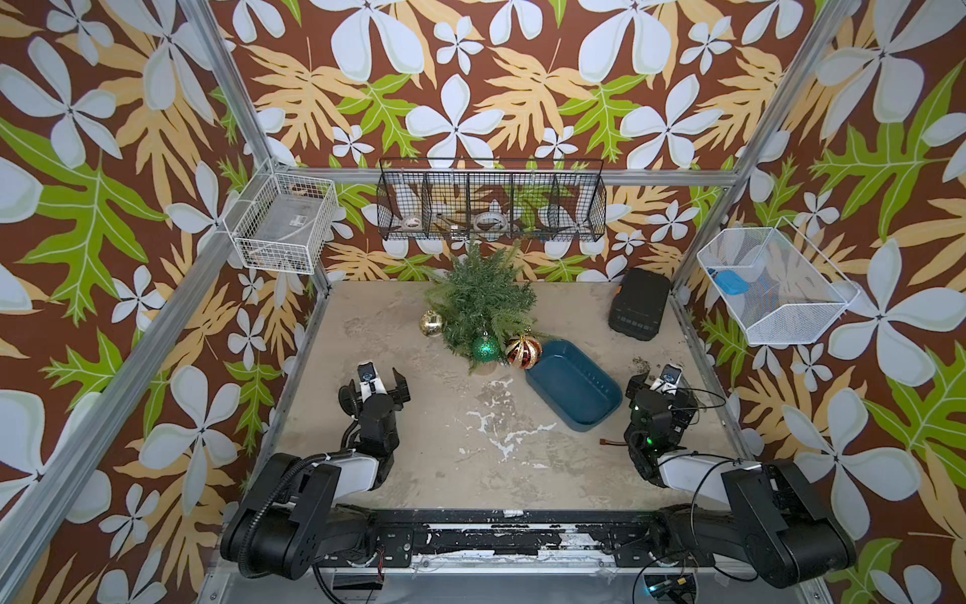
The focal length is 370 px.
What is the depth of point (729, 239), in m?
1.027
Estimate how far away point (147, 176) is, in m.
0.608
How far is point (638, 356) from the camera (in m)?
1.062
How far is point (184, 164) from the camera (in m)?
0.680
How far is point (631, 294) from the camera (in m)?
1.159
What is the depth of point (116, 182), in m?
0.549
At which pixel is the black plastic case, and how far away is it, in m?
(639, 300), 1.150 m
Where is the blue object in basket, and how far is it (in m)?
(730, 282), 0.877 m
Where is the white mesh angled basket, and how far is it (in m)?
(794, 293), 0.795 m
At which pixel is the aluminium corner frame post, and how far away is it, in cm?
(205, 259), 70.7 cm
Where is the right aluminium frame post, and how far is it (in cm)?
(823, 32), 71.6 cm
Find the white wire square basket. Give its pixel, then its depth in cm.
(284, 222), 87.5 cm
